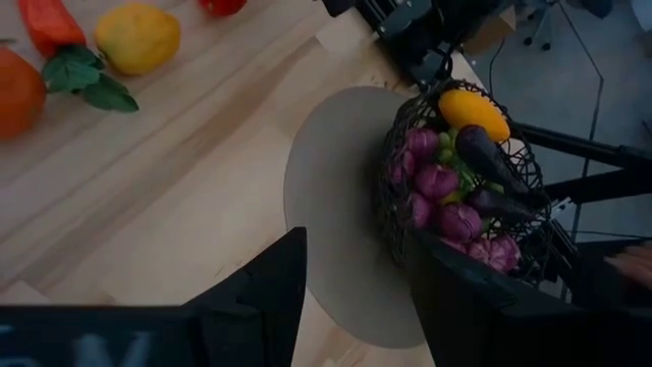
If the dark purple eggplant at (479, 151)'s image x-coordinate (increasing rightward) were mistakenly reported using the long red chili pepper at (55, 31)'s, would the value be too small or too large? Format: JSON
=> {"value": "too small"}
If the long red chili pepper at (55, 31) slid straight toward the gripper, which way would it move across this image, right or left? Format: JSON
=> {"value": "right"}
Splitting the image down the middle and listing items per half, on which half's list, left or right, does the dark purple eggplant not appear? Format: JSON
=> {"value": "left"}
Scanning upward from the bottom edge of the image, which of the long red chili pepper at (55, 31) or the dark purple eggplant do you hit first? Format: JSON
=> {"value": "the dark purple eggplant"}
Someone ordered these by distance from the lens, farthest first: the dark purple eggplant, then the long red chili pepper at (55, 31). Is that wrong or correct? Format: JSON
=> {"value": "correct"}
